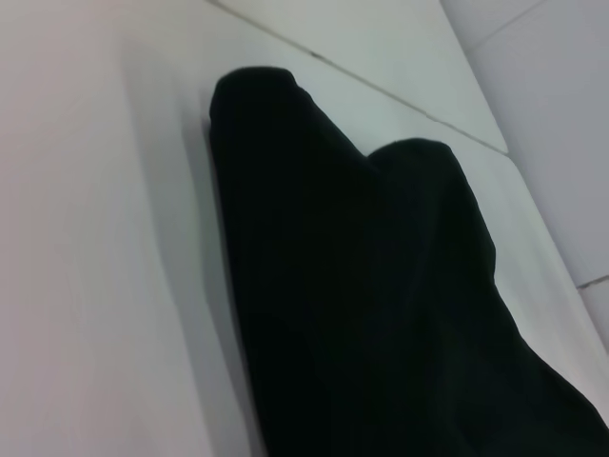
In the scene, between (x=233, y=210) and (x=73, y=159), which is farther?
(x=233, y=210)

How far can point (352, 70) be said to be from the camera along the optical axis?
1.603 feet

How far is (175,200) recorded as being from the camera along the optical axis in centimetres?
25.1

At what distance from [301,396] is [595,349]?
59.5 centimetres

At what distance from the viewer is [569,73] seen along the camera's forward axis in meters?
0.797

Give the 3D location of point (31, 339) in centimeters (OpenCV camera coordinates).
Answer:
(-7.9, 3.2, 17.5)

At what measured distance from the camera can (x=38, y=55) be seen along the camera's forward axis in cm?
22.8

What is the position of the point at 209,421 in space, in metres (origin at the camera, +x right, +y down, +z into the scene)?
(-0.032, 0.069, 0.212)

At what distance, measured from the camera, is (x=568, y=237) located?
2.589 feet

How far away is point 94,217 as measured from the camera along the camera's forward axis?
213mm

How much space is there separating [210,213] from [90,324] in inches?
3.42

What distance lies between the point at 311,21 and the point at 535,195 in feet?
1.604

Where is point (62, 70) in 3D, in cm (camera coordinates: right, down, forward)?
(-9.4, -6.5, 23.4)

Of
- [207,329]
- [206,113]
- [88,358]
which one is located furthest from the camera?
[206,113]

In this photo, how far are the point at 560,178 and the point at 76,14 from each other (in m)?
0.709

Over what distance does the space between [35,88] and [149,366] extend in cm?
11.2

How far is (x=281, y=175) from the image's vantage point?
0.262 m

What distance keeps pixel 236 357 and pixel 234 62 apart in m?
0.188

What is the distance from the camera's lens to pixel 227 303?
0.247 metres

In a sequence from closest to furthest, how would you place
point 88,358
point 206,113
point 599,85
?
point 88,358, point 206,113, point 599,85

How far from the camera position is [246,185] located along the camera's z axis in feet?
0.862

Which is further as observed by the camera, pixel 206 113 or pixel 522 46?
pixel 522 46

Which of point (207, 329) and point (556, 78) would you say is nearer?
point (207, 329)
